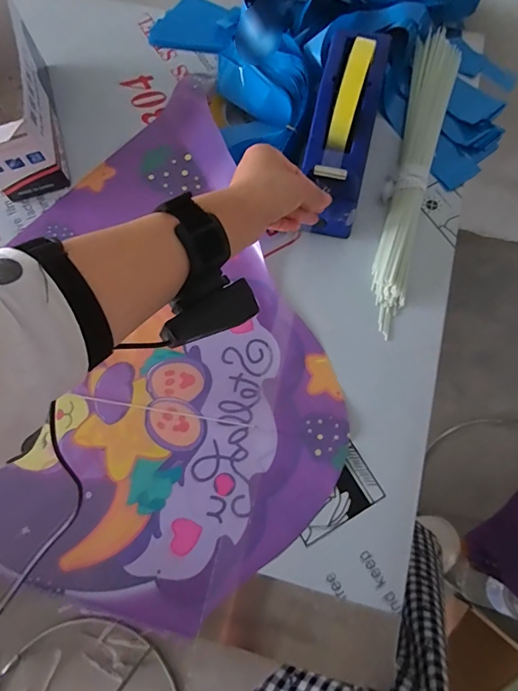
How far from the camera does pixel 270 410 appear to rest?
42.8 centimetres

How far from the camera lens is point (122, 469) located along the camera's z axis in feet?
1.37

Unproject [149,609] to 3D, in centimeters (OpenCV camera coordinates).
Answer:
(-10.0, 24.1, 38.1)

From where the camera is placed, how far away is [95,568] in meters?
0.39

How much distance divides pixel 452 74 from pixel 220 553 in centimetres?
63.9

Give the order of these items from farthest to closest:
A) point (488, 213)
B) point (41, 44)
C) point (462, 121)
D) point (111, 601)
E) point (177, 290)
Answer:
point (488, 213) → point (41, 44) → point (462, 121) → point (111, 601) → point (177, 290)

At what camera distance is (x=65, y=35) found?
25.02 inches

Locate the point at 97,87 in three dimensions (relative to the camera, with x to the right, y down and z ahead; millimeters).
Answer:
(-220, -352, 569)

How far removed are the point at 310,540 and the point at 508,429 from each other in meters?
0.62

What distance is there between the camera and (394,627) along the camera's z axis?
1.210 feet

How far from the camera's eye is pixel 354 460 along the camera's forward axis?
413mm

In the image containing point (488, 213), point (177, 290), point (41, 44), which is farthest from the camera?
point (488, 213)

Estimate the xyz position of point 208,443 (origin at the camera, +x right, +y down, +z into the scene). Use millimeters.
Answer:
(-51, 99, 423)

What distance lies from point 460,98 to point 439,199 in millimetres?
157

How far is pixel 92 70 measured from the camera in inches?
22.73

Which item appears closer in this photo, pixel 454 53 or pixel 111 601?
pixel 111 601

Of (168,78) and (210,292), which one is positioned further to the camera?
(168,78)

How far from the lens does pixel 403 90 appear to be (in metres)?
0.54

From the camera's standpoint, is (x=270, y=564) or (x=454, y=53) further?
(x=454, y=53)

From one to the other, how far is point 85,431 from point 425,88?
22.86 inches

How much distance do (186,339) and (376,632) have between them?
31.1 cm

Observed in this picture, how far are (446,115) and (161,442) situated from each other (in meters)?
0.52

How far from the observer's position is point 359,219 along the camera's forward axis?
532 millimetres
